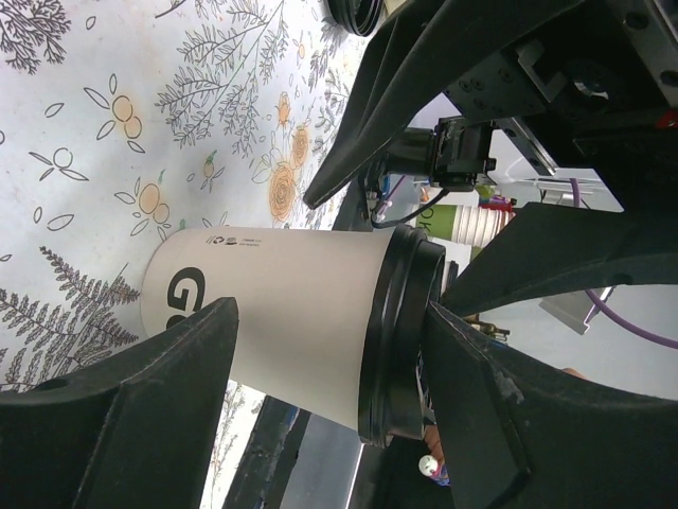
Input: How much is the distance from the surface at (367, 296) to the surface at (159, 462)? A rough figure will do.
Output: 3 inches
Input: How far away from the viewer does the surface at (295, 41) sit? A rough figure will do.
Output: 11 inches
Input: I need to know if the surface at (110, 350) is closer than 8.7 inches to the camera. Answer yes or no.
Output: yes
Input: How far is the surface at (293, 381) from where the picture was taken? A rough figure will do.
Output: 6 inches
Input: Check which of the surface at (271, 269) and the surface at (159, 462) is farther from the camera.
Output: the surface at (271, 269)
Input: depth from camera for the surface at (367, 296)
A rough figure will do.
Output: 5 inches
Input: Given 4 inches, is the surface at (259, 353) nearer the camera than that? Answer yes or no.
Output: no
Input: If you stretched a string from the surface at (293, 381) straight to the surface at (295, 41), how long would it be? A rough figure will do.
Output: 9 inches
